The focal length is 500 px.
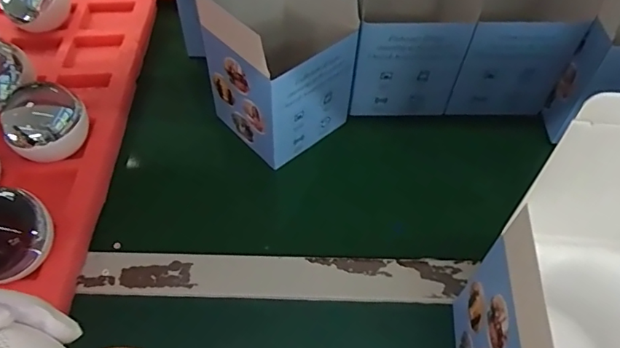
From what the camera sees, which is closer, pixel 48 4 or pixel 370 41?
pixel 370 41

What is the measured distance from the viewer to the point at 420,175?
0.640 meters

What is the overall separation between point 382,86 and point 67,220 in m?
0.333

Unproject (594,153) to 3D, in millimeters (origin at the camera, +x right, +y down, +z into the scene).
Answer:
(145, -10, 267)

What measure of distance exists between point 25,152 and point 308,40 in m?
0.312

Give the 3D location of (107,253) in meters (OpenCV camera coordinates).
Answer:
(-0.183, 0.072, 0.443)

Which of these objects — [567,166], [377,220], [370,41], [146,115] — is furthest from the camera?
[377,220]

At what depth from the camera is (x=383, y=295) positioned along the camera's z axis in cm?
43.6

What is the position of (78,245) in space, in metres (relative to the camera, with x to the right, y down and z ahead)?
(-0.203, 0.063, 0.429)

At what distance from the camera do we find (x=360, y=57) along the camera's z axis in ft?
1.635

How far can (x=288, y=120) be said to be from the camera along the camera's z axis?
478 mm

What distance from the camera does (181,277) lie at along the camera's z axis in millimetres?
438

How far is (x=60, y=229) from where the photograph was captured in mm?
434

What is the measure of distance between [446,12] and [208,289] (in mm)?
399

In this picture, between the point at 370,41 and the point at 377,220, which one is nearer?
the point at 370,41

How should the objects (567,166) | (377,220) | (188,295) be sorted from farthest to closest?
(377,220) > (188,295) > (567,166)

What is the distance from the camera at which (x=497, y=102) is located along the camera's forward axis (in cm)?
55.1

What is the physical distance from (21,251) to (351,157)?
1.250 ft

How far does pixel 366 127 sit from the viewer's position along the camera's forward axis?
613mm

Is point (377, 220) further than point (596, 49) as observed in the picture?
Yes

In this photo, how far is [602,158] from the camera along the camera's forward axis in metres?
0.269

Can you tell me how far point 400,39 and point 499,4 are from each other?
0.520 feet

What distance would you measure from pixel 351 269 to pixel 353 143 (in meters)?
0.214
